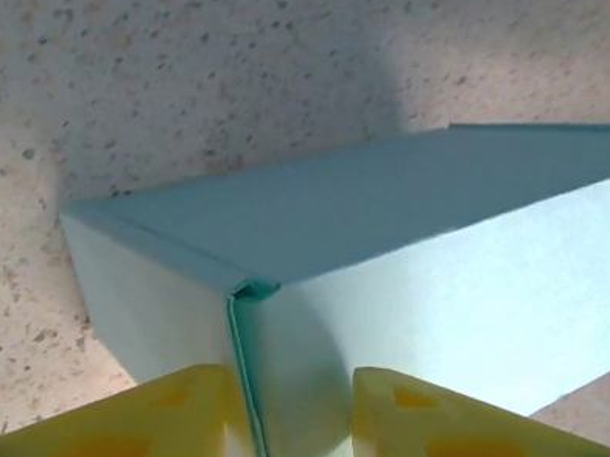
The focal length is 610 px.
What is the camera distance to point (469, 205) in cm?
12.0

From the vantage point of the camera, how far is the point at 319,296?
0.090m

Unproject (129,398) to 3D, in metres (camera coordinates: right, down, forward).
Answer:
(-0.022, 0.022, 0.079)

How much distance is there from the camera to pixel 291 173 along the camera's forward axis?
0.192 metres

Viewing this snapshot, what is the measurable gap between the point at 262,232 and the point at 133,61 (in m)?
0.099

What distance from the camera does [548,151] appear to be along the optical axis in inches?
6.54

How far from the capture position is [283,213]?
0.438 ft

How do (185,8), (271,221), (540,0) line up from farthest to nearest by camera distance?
(540,0) → (185,8) → (271,221)

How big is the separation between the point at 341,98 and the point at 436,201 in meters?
0.125

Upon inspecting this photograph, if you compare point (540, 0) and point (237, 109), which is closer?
point (237, 109)

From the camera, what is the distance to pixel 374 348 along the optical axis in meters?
0.098

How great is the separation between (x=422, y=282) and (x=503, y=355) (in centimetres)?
2.8

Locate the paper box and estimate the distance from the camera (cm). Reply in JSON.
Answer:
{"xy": [486, 254], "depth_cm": 11.0}

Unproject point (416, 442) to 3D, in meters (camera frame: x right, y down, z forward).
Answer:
(0.012, 0.024, 0.070)

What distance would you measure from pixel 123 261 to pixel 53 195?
60 mm

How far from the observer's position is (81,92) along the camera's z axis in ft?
0.582

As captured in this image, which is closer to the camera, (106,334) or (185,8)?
(106,334)

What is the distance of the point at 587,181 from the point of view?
0.423 feet
